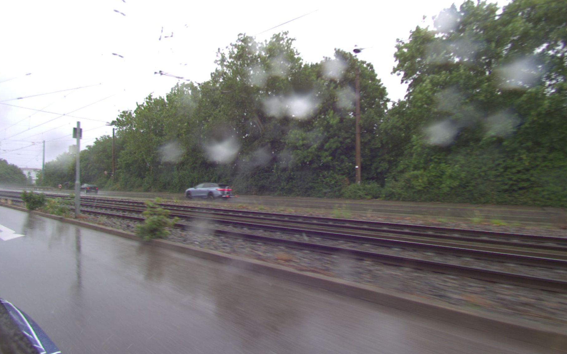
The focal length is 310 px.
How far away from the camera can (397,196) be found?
991 inches

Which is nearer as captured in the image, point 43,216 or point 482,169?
point 43,216

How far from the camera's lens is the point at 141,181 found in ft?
167

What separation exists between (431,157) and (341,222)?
16.1 metres

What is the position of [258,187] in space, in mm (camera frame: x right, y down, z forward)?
(-2821, 1089, 34324)

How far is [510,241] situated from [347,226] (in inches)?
175

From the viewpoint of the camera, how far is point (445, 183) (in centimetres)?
2332

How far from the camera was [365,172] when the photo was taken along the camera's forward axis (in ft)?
98.2

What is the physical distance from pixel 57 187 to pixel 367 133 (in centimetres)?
7249

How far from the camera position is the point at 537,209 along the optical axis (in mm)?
20201

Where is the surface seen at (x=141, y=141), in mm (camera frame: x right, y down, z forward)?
(-21769, -5385, 46911)

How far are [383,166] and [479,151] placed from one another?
7.79m

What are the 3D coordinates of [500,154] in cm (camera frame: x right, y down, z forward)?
(1471, -148, 2147)

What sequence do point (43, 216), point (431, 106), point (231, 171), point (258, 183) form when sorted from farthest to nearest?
point (231, 171) → point (258, 183) → point (431, 106) → point (43, 216)

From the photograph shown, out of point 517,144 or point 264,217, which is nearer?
point 264,217

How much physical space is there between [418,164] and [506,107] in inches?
309

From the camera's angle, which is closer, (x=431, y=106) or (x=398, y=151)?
(x=431, y=106)

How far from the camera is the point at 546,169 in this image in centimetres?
1985

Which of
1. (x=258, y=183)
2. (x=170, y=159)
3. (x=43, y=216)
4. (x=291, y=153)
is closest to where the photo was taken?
(x=43, y=216)

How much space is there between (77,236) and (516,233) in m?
13.9

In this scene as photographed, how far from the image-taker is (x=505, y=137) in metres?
23.3

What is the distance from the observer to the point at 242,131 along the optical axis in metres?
36.5

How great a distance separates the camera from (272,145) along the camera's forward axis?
108ft
